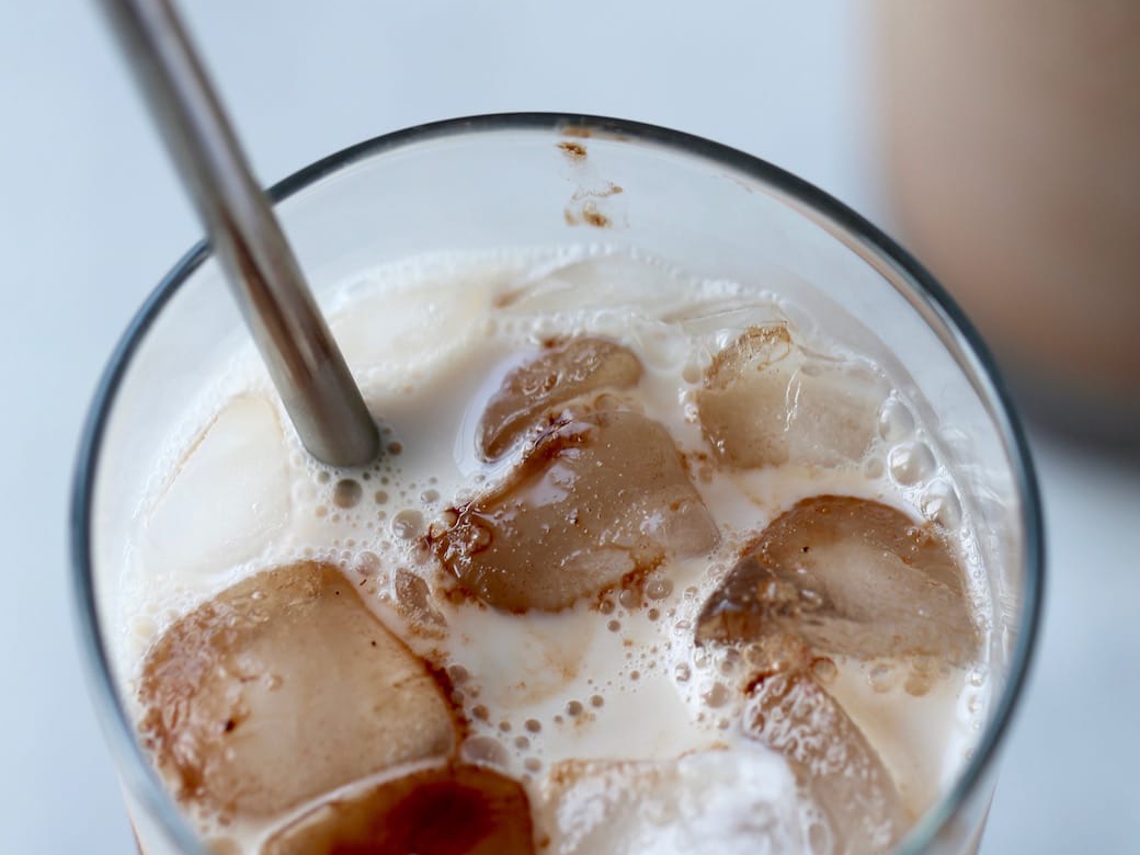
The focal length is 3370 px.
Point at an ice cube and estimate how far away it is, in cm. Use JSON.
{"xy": [286, 695], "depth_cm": 29.3}
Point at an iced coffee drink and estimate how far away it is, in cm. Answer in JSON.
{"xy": [567, 813], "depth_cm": 29.1}
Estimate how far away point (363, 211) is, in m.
0.312
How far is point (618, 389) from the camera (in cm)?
31.9
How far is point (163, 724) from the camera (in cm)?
29.1
